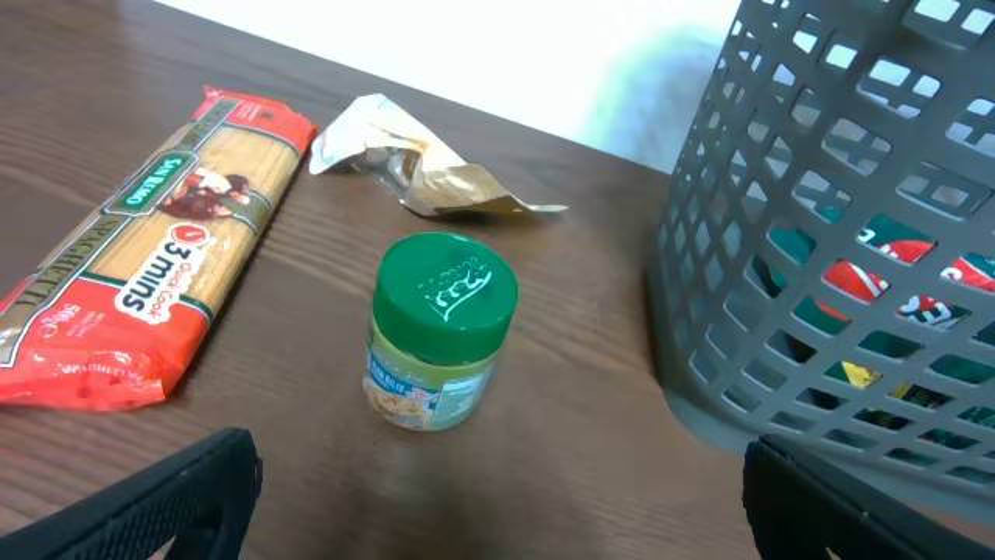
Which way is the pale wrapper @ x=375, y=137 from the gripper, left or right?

Pretty sure it's left.

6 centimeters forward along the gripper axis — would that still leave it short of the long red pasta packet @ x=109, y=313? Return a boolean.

true

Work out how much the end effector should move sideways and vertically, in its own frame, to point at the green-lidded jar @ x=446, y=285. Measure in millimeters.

Move 24 millimeters left and 30 millimeters down.

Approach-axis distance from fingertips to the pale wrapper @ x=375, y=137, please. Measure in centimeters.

Still 34.5 centimeters.

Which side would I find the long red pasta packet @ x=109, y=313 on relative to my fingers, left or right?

That's left.

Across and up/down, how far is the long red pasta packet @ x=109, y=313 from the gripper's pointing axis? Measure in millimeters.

You'd move 182 millimeters left and 44 millimeters down.

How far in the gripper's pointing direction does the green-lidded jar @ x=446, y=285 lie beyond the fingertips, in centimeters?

The green-lidded jar @ x=446, y=285: 13.2 centimeters.

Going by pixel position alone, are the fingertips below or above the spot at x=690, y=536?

In the picture, the fingertips are above the spot at x=690, y=536.

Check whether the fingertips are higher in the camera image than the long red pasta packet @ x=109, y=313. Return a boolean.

False.

